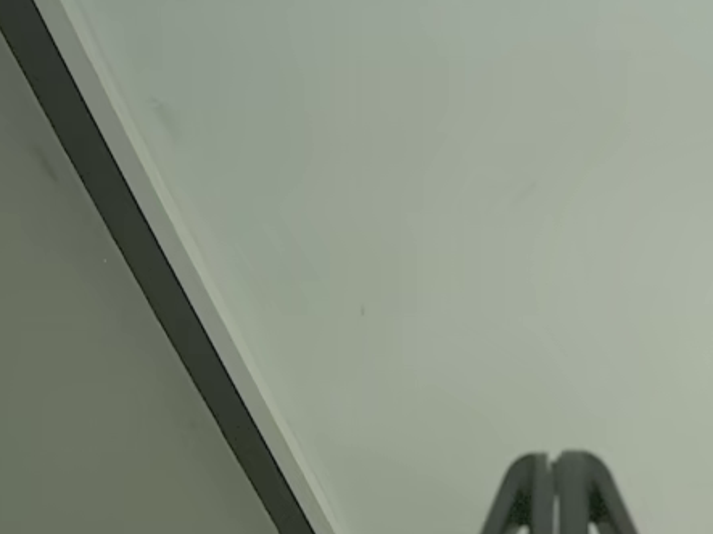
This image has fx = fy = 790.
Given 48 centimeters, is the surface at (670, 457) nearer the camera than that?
No
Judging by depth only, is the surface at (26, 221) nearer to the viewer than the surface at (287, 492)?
Yes
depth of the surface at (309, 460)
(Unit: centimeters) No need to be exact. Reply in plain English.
The range from the camera to the surface at (309, 460) is 81 centimeters.
